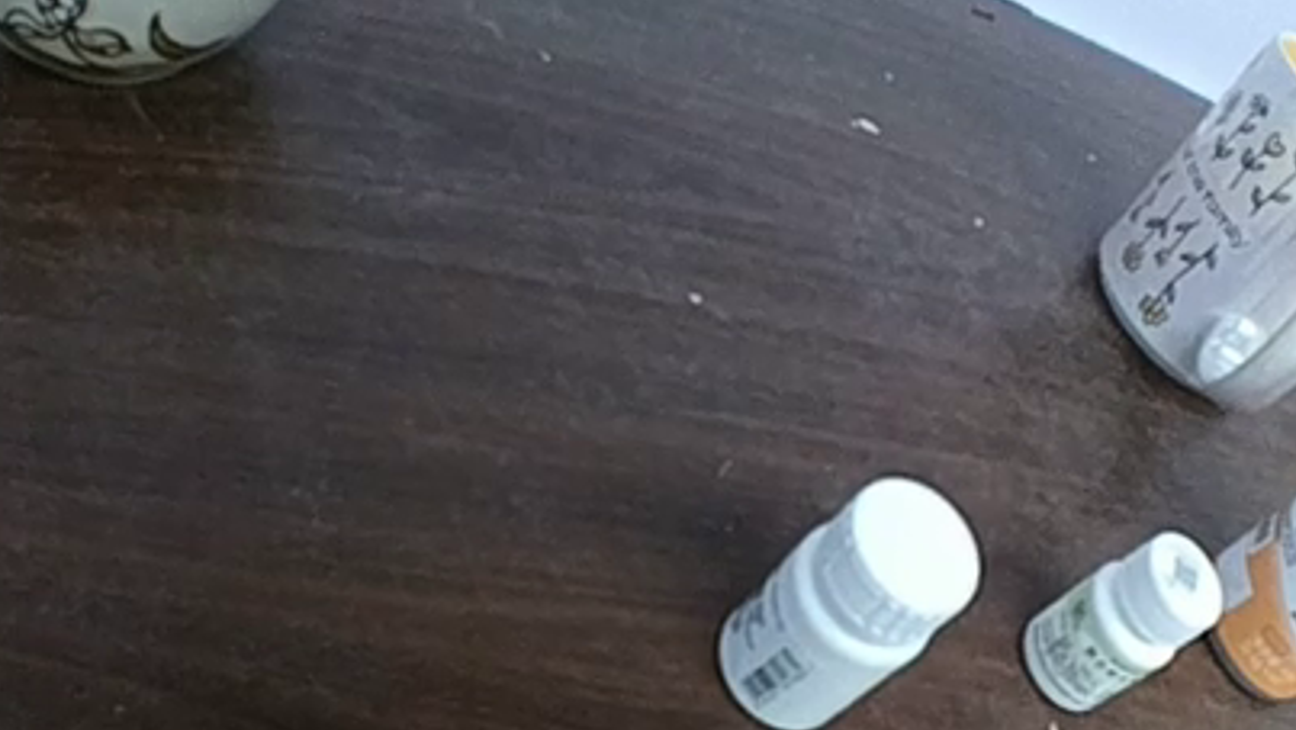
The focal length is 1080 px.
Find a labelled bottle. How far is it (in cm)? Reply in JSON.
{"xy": [860, 596], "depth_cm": 19.4}
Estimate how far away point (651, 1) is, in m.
0.380
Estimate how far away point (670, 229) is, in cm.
31.0
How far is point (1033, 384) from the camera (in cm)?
33.0
